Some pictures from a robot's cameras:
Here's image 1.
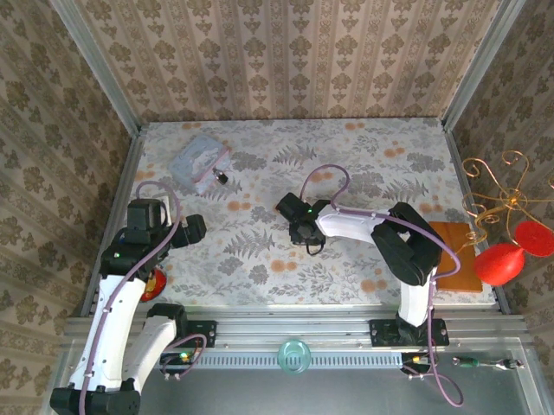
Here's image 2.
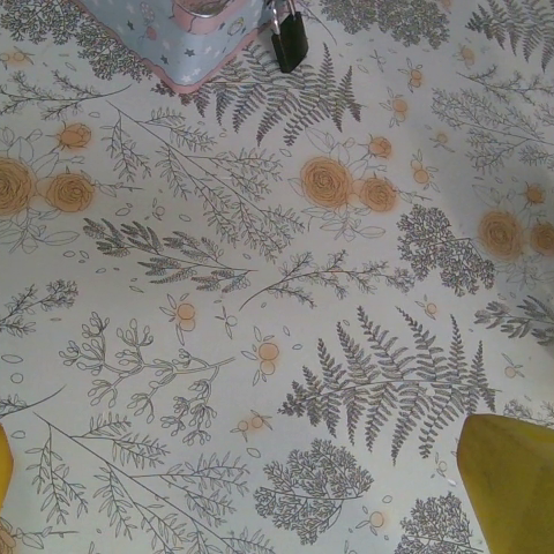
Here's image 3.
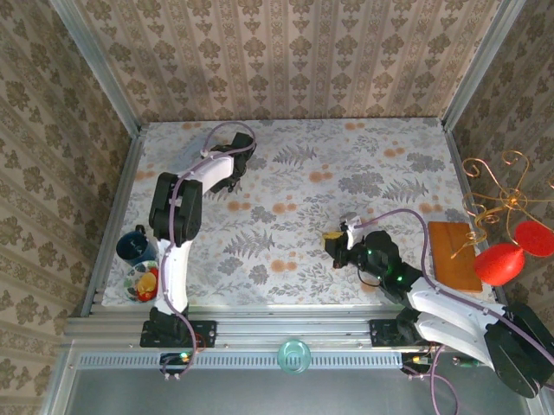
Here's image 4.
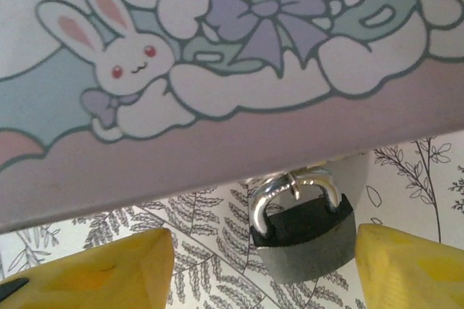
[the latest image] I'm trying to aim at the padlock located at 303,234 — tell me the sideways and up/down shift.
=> 0.012 meters right, 0.001 meters up
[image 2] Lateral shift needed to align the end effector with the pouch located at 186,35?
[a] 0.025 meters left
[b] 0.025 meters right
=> a
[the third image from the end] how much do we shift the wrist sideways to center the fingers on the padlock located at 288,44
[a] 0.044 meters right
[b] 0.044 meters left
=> a
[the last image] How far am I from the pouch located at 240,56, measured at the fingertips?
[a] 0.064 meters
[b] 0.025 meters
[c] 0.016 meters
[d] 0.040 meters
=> a
